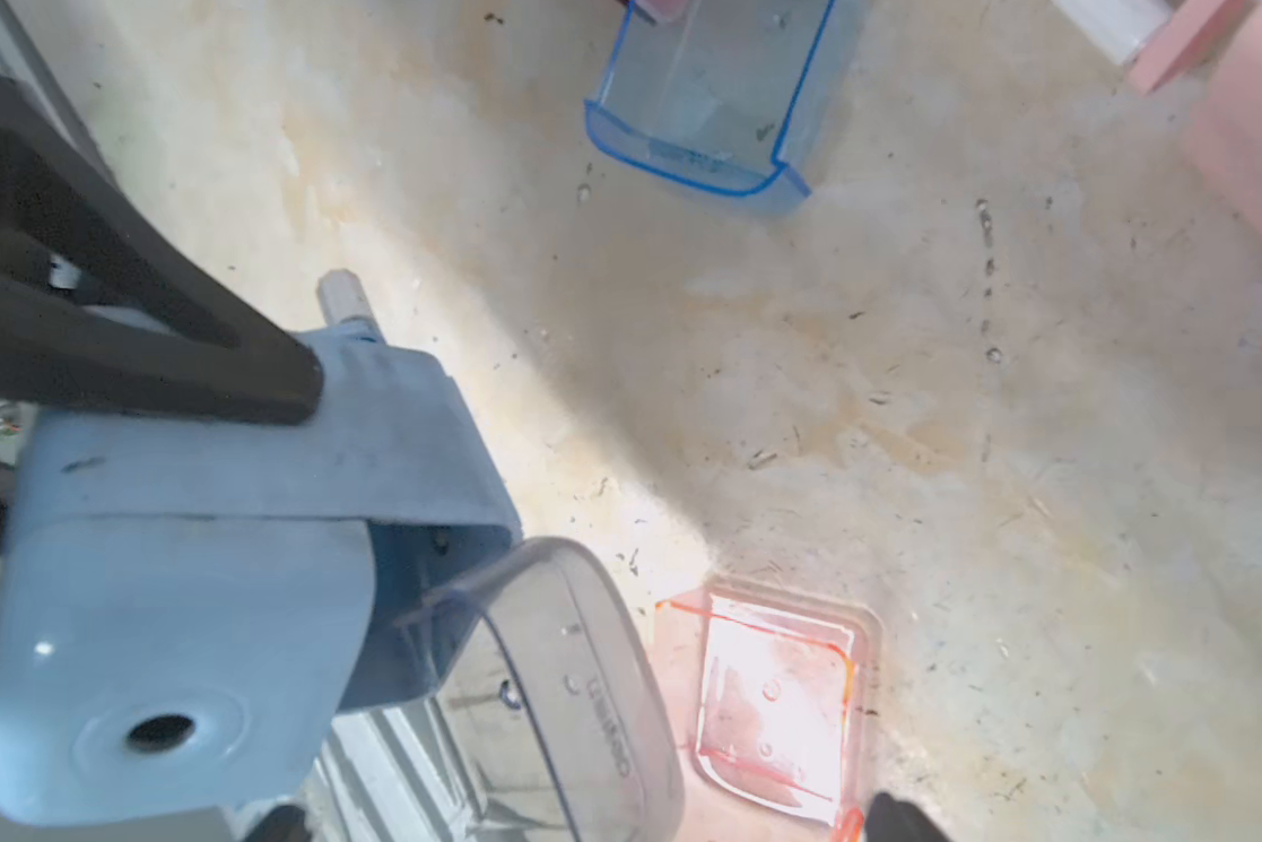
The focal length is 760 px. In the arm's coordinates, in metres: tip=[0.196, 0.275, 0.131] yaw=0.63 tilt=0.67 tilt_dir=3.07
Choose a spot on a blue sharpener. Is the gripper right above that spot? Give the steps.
Blue sharpener: pixel (183, 607)
Where the gripper would land: (839, 581)
Gap right in the picture ≈ -0.050 m
Gap up in the picture ≈ 0.023 m (as if seen from straight overhead; perspective puts the point's pixel below the landing spot)
Picture right, in the arm's axes = (cos(yaw), sin(yaw)) = (cos(0.63), sin(0.63)) = (0.808, 0.589)
Picture up, in the arm's axes = (-sin(yaw), cos(yaw)) = (-0.589, 0.808)
Move = gap right · picture right + gap up · picture up = -0.050 · (0.808, 0.589) + 0.023 · (-0.589, 0.808) = (-0.054, -0.011) m
Goal = tip + move = (0.196, 0.275) + (-0.054, -0.011) = (0.142, 0.264) m
Distance to move = √((-0.054)² + (-0.011)²) = 0.055 m
Lined up (within 0.02 m)? 0.055 ≥ 0.02, so no
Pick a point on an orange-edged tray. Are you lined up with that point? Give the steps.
Orange-edged tray: pixel (769, 723)
Where the gripper would land: (839, 581)
Gap right in the picture ≈ -0.018 m
Gap up in the picture ≈ -0.039 m
Picture right, in the arm's axes = (cos(yaw), sin(yaw)) = (cos(0.63), sin(0.63)) = (0.808, 0.589)
Picture up, in the arm's axes = (-sin(yaw), cos(yaw)) = (-0.589, 0.808)
Move = gap right · picture right + gap up · picture up = -0.018 · (0.808, 0.589) + (-0.039) · (-0.589, 0.808) = (0.008, -0.042) m
Goal = tip + move = (0.196, 0.275) + (0.008, -0.042) = (0.204, 0.233) m
Distance to move = √(0.008² + (-0.042)²) = 0.043 m
Lined up (within 0.02 m)? 0.043 ≥ 0.02, so no
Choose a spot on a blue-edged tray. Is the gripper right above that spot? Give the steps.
Blue-edged tray: pixel (723, 55)
Where the gripper would land: (839, 581)
Gap right in the picture ≈ -0.031 m
Gap up in the picture ≈ 0.127 m
Picture right, in the arm's axes = (cos(yaw), sin(yaw)) = (cos(0.63), sin(0.63)) = (0.808, 0.589)
Picture up, in the arm's axes = (-sin(yaw), cos(yaw)) = (-0.589, 0.808)
Move = gap right · picture right + gap up · picture up = -0.031 · (0.808, 0.589) + 0.127 · (-0.589, 0.808) = (-0.100, 0.084) m
Goal = tip + move = (0.196, 0.275) + (-0.100, 0.084) = (0.096, 0.359) m
Distance to move = √((-0.100)² + 0.084²) = 0.131 m
Lined up (within 0.02 m)? 0.131 ≥ 0.02, so no
